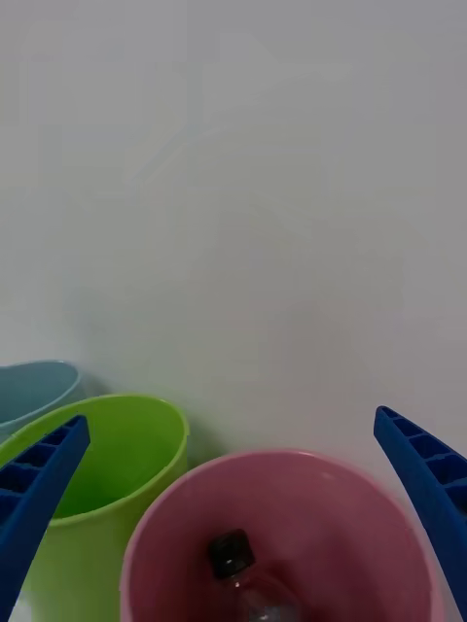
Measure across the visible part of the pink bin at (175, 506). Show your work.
True span ≈ 16.1 cm
Opposite edges: (132, 536), (416, 536)
Span in pixels = 416 − 132 = 284 px
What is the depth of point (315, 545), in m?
0.28
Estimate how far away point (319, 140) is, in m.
0.24
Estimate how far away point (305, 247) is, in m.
0.26
